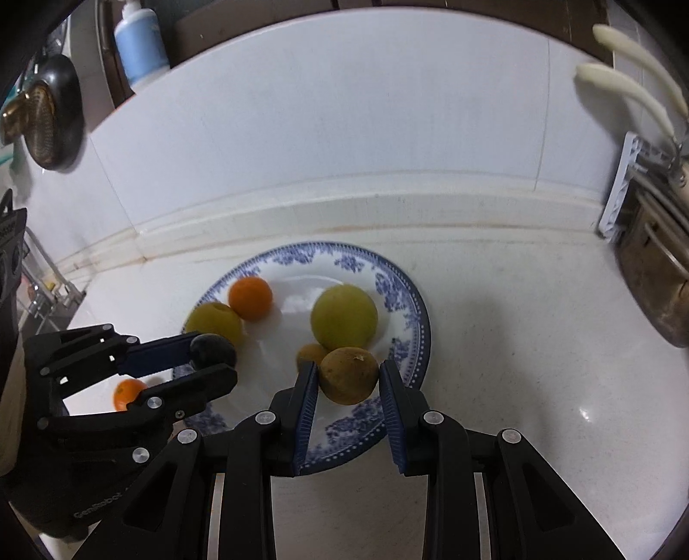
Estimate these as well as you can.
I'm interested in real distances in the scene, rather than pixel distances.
### dist the spot at (141, 245) to the spot at (249, 129)? Tell me briefly.
Around 272 millimeters.

### dist the spot at (250, 427) to the spot at (460, 90)? Tell me briefly.
Around 293 millimeters.

### dist the spot at (454, 206) to the spot at (278, 106)? Tell me briefly.
Around 214 millimeters.

### Which is nearer in depth, the spot at (250, 427) or the spot at (454, 206)? Answer in a sentence.
Pretty sure it's the spot at (250, 427).

### Which is at a greater distance from the camera, the spot at (278, 106) or the spot at (460, 90)? Answer in a sentence.
The more distant is the spot at (278, 106).

### how much further back is the spot at (141, 245) compared to the spot at (249, 129)
Tell me briefly.
Roughly 105 millimeters farther from the camera.

### what depth is the spot at (338, 518) at
Answer in a sentence.
It's roughly 116 millimeters from the lens.

